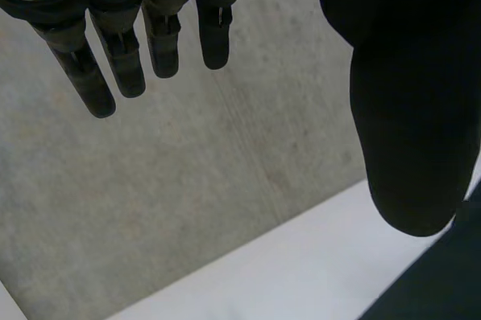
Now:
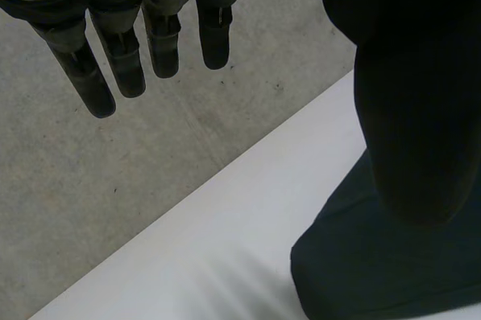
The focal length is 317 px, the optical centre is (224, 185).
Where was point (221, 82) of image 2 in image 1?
[294, 145]
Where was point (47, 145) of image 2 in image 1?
[135, 181]
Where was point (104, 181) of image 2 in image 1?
[175, 219]
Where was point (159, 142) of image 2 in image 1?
[229, 192]
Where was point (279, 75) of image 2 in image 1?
[350, 145]
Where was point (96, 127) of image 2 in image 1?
[177, 171]
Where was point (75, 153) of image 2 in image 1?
[156, 191]
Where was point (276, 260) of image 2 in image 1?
out of view
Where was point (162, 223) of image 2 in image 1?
[219, 266]
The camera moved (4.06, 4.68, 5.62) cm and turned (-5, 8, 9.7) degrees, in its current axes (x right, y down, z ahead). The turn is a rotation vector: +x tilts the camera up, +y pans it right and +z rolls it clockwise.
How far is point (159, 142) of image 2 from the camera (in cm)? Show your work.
Match in image 1: (229, 192)
Lens distortion: small
Without the rotation = (229, 192) rotated by (5, -8, -9.7) degrees = (183, 167)
Parallax in y = 167 − 142 = 25 px
Pixels from centre = 167 − 185 = -18 px
Depth = (focal length × move down − pixels from centre × move ahead) ÷ parallax = (317 × 4.68 − (-18) × 5.62) ÷ 25 = (1483.56 − (-101.16)) ÷ 25 = 1584.72 ÷ 25 = 63.4 cm
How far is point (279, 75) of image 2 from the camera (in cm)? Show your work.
Match in image 1: (350, 145)
Lens distortion: small
Without the rotation = (350, 145) rotated by (5, -8, -9.7) degrees = (293, 102)
Parallax in y = 102 − 75 = 27 px
Pixels from centre = 102 − 185 = -83 px
Depth = (focal length × move down − pixels from centre × move ahead) ÷ parallax = (317 × 4.68 − (-83) × 5.62) ÷ 27 = (1483.56 − (-466.46)) ÷ 27 = 1950.02 ÷ 27 = 72.2 cm
